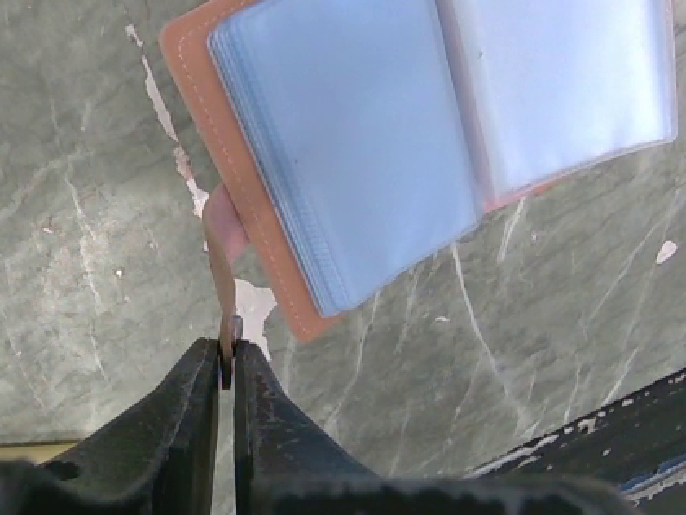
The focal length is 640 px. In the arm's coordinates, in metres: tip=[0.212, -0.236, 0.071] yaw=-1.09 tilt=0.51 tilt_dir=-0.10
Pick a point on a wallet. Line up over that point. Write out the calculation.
Wallet: at (468, 48)
Going straight down, the gripper lands at: (202, 252)
Gap right in the image ~ 0.078 m
Gap up in the image ~ 0.061 m
Image right, in the arm's axes = (cos(yaw), sin(yaw)) = (cos(-1.09), sin(-1.09)) = (0.462, -0.887)
Image up, in the arm's axes = (-sin(yaw), cos(yaw)) = (0.887, 0.462)
Move = gap right * image right + gap up * image up = 0.078 * (0.462, -0.887) + 0.061 * (0.887, 0.462) = (0.090, -0.041) m
New position = tip + move = (0.212, -0.236) + (0.090, -0.041) = (0.302, -0.277) m
Length of the move = sqrt(0.090**2 + (-0.041)**2) = 0.099 m
Already lined up (within 0.02 m)? 0.099 >= 0.02, so no
